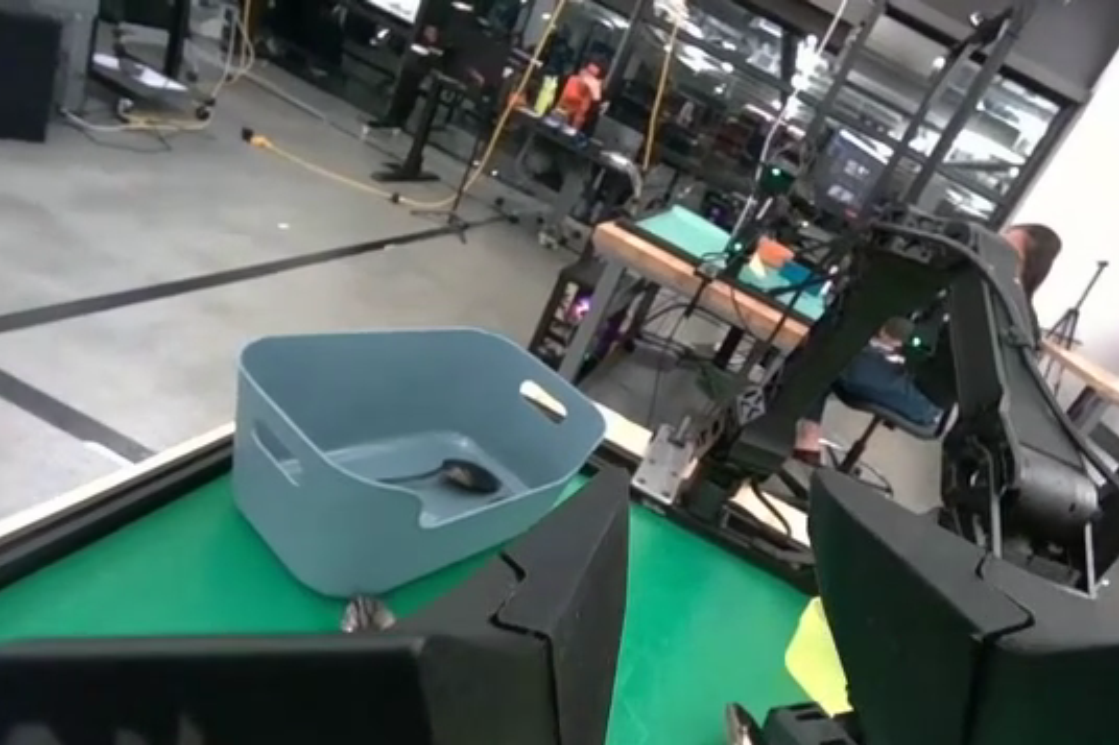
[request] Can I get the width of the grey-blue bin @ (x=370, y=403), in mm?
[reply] 271 millimetres
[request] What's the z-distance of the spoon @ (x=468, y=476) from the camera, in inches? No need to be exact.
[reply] 25 inches
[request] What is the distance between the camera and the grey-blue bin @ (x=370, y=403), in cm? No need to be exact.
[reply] 59 centimetres
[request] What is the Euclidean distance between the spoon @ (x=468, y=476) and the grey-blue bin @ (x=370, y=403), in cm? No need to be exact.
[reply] 11 centimetres
